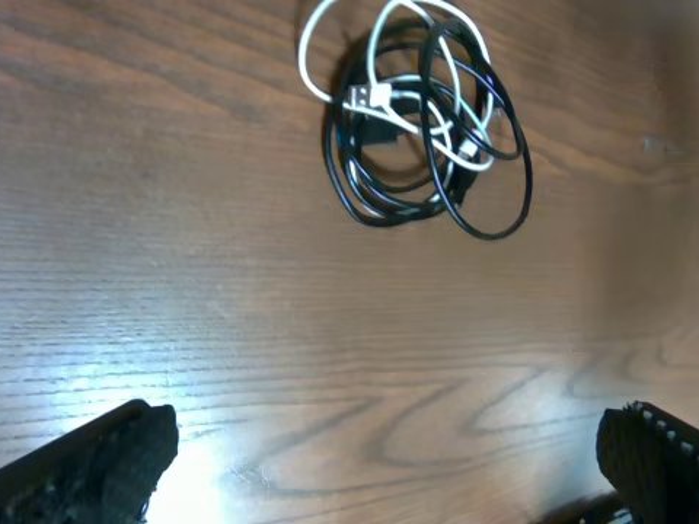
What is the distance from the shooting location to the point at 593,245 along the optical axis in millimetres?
434

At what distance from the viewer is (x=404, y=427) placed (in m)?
0.367

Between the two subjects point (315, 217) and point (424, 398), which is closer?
point (315, 217)

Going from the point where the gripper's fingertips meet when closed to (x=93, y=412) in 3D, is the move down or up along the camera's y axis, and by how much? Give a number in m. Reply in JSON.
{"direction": "down", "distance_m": 0.045}

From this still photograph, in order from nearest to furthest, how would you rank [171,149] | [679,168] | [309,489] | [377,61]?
[171,149], [377,61], [309,489], [679,168]

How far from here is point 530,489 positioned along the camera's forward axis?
0.478 m

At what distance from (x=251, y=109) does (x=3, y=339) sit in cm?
16.1

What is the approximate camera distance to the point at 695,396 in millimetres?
640

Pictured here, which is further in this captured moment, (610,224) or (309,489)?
(610,224)

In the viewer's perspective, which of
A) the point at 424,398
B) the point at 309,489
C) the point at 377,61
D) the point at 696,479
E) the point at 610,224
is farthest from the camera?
the point at 610,224

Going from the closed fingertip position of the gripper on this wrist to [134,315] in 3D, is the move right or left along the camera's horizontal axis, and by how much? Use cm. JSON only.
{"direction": "left", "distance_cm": 11.8}

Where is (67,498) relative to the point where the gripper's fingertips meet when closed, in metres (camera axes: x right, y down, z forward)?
(-0.049, 0.001, -0.022)

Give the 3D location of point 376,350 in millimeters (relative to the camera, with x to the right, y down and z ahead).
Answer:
(20, 63, 337)

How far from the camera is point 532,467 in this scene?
0.470 m

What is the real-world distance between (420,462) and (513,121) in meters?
0.276

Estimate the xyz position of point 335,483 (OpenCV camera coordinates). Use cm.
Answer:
(-0.9, 16.3, 34.7)

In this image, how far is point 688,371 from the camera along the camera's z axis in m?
0.606

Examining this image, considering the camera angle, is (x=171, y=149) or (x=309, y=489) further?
(x=309, y=489)

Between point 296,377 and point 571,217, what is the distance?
27.8cm

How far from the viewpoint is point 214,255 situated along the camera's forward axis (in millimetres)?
267

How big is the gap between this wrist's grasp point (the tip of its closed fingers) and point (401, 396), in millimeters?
275

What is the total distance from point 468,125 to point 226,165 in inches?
6.18

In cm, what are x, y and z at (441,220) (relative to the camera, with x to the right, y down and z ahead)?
(6.7, -3.0, 33.8)

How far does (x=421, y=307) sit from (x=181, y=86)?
8.33 inches

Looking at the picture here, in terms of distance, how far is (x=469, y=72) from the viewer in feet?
1.002

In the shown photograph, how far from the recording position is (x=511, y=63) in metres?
0.336

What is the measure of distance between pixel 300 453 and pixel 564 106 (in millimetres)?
335
